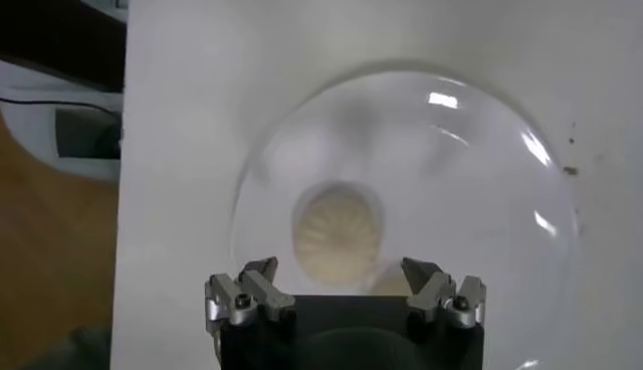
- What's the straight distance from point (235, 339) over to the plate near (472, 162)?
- 27.1 cm.
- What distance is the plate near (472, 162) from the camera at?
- 31.8 cm.
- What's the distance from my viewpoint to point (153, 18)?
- 32.7 cm.
